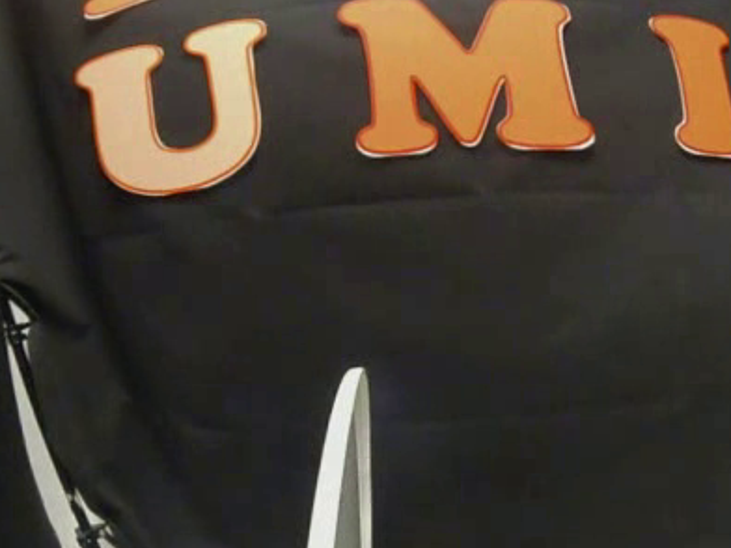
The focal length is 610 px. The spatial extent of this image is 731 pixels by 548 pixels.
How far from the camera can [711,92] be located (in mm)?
1012

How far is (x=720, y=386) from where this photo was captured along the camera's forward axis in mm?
1042

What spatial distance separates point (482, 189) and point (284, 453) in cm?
68.6

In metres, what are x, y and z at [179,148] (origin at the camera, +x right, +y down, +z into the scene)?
(-0.330, -0.280, 1.078)

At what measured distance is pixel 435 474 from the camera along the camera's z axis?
1107mm

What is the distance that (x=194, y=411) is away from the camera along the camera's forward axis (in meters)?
1.17

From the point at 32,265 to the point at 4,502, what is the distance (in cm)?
54.4

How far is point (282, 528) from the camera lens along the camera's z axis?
116.7cm

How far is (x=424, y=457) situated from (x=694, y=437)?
1.819ft

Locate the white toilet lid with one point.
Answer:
(344,493)

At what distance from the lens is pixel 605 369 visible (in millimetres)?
1059

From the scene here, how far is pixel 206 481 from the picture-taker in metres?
1.20

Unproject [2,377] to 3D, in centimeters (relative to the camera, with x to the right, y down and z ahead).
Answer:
(-72.0, 19.7, 105.1)

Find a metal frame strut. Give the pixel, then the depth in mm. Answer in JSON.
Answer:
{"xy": [60, 474], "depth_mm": 1149}

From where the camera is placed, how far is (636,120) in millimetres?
1026

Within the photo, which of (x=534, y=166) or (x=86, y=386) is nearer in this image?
(x=534, y=166)

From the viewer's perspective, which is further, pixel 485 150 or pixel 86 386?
pixel 86 386

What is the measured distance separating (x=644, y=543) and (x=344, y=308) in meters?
0.85
